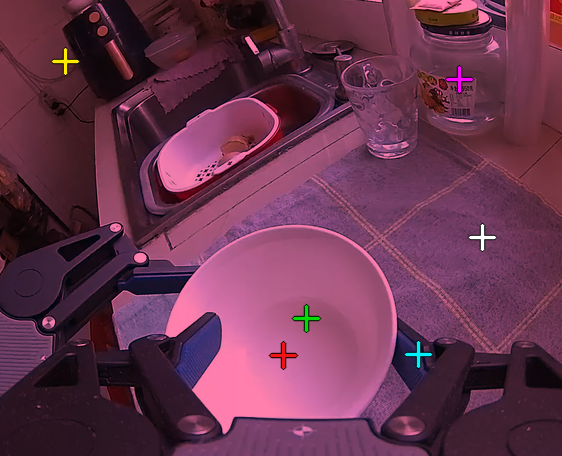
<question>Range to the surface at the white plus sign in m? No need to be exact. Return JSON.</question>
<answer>{"answer_m": 0.27}</answer>
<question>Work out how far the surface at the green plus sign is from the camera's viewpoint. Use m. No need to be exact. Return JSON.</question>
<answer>{"answer_m": 0.16}</answer>
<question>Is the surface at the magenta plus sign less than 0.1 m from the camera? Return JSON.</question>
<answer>{"answer": false}</answer>
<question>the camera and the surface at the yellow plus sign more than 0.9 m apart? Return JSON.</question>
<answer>{"answer": true}</answer>
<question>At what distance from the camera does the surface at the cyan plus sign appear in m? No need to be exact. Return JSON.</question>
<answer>{"answer_m": 0.10}</answer>
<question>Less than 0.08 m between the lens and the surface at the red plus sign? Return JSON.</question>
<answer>{"answer": false}</answer>
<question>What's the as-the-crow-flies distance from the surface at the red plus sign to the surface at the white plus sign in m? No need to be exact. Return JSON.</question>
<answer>{"answer_m": 0.22}</answer>
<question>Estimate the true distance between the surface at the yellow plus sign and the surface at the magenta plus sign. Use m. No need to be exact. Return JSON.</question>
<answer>{"answer_m": 1.70}</answer>
